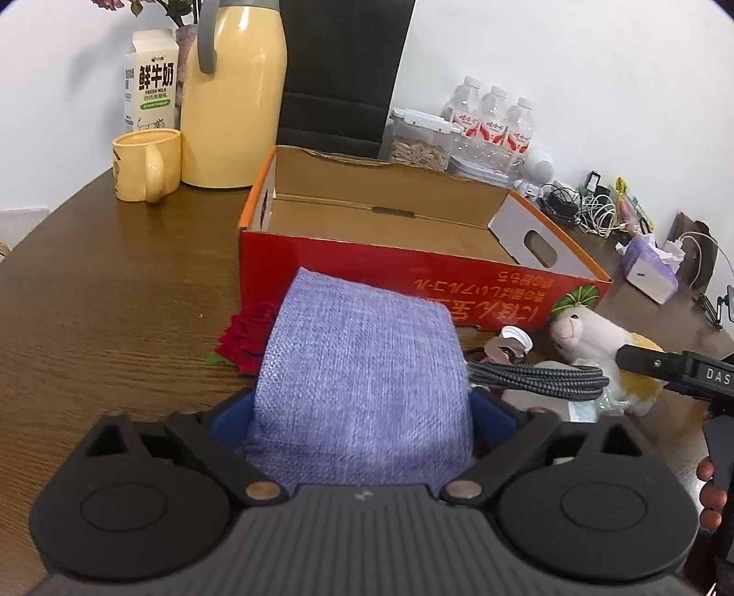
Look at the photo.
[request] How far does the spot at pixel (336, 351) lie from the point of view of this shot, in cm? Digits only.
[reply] 15.4
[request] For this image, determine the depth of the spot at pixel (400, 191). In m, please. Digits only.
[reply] 0.426
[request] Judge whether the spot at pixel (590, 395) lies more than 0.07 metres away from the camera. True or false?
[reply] true
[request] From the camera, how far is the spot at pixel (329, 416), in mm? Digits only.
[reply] 129
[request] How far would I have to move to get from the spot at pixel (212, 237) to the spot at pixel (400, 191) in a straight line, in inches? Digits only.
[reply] 9.5
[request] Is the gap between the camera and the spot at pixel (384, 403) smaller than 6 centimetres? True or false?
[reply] false
